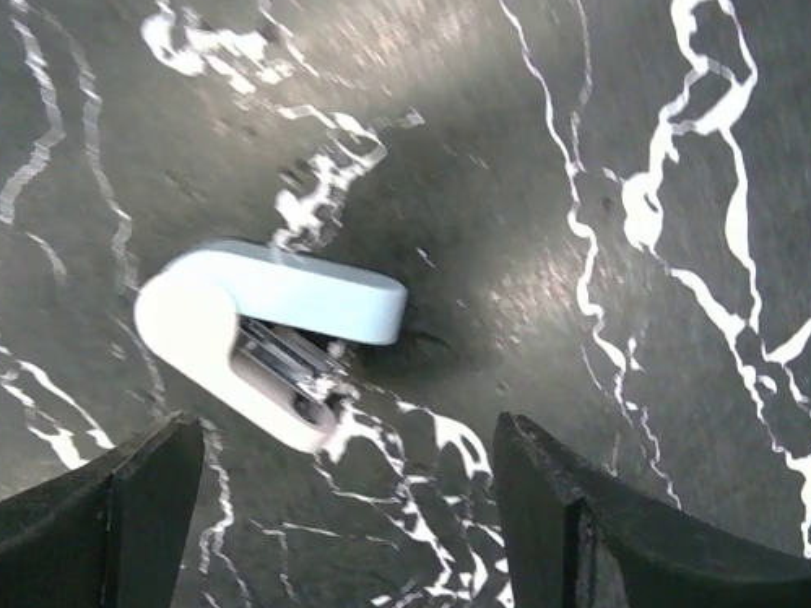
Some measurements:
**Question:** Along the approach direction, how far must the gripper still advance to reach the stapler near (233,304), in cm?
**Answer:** approximately 4.4 centimetres

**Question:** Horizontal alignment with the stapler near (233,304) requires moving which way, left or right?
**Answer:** left

